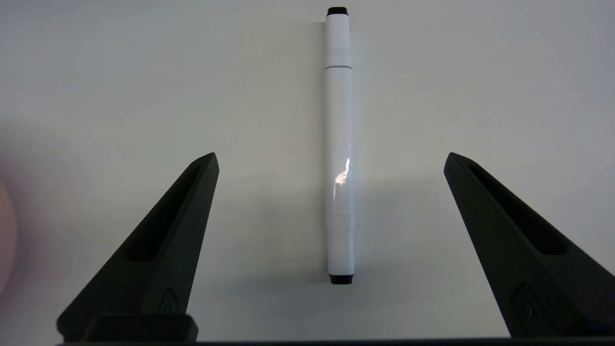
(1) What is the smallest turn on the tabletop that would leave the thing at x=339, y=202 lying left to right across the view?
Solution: 90°
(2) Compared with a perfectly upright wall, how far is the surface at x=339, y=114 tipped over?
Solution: 88°
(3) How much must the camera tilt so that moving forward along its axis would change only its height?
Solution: 8°
